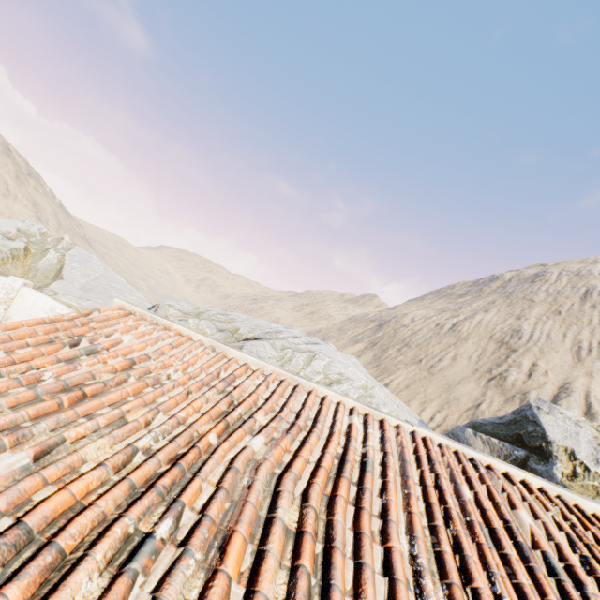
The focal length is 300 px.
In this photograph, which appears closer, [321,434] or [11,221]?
[321,434]

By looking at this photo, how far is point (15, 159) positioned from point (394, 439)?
101 meters

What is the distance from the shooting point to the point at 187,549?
1.55 metres

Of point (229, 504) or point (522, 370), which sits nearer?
point (229, 504)

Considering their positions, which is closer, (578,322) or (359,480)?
(359,480)

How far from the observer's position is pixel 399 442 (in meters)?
3.29

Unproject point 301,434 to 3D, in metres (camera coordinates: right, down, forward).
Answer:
(0.01, 1.31, 2.91)

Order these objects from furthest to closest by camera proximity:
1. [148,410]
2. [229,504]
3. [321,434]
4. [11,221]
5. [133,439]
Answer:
[11,221], [321,434], [148,410], [133,439], [229,504]

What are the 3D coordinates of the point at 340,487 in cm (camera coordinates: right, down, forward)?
(32, 146, 235)

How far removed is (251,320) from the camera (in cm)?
1797

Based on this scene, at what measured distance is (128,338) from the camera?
3.49 meters

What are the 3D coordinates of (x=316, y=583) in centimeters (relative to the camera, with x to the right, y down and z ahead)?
(9, 157, 166)

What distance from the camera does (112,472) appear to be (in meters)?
1.88

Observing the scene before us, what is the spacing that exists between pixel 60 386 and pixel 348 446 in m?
2.54

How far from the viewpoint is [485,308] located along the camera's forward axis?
52531 mm

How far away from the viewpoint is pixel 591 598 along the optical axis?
6.96 feet

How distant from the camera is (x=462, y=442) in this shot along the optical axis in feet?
43.8

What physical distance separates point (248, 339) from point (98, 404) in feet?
39.3

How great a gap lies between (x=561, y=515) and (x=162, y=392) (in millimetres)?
4120

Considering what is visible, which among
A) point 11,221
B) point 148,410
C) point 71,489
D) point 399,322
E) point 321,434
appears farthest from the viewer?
point 399,322

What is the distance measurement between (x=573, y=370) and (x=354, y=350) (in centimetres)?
2702

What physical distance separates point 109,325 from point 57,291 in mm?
15748

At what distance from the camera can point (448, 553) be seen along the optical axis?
210 cm
